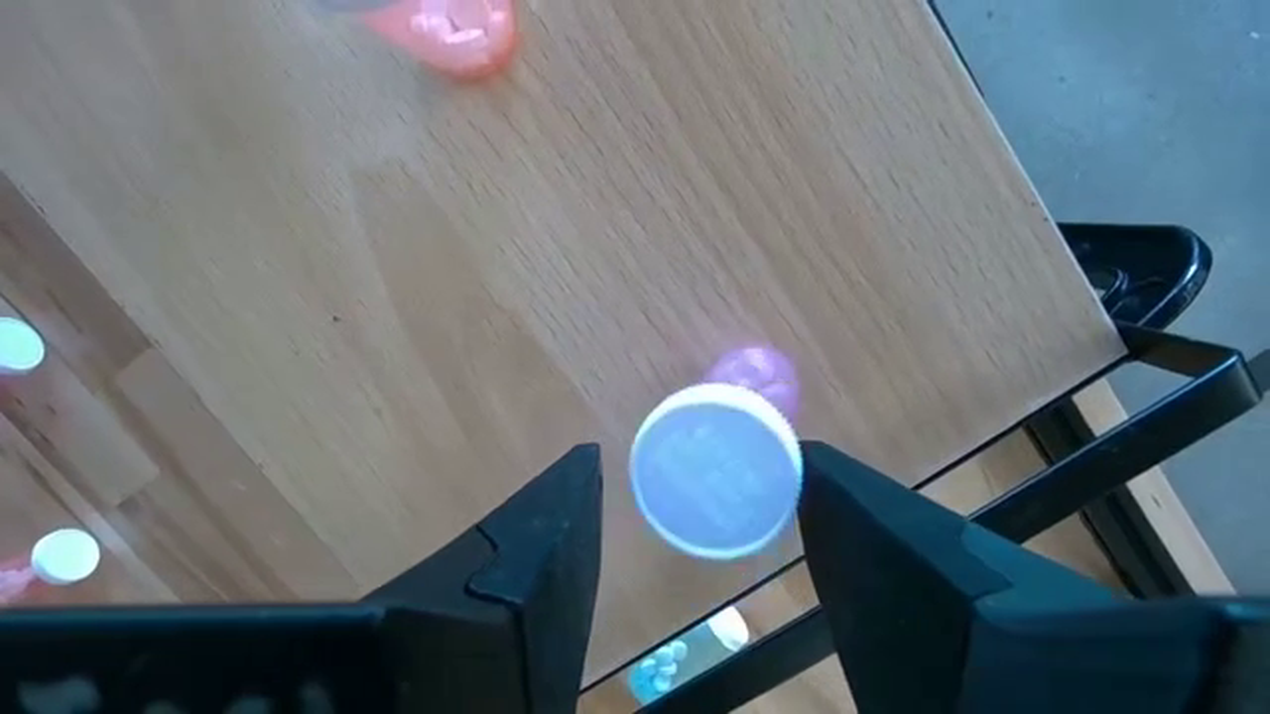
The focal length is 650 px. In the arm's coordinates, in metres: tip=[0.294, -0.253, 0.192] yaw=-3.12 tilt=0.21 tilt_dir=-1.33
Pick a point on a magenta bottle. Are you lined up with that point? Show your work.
Magenta bottle: pixel (719, 471)
Where the gripper would land: (710, 467)
Error right in the picture ≈ 0.000 m
Error up in the picture ≈ 0.004 m
Picture right, in the arm's axes = (cos(yaw), sin(yaw)) = (cos(-3.12), sin(-3.12)) = (-1.000, -0.022)
Picture up, in the arm's axes = (-sin(yaw), cos(yaw)) = (0.022, -1.000)
Move = error right × picture right + error up × picture up = 0.000 × (-1.000, -0.022) + 0.004 × (0.022, -1.000) = (0.000, -0.004) m
New position = tip + move = (0.294, -0.253) + (0.000, -0.004) = (0.294, -0.257) m
Length of the move = √(0.000² + (-0.004)²) = 0.004 m
Lined up (within 0.02 m)? 0.004 < 0.02, so yes
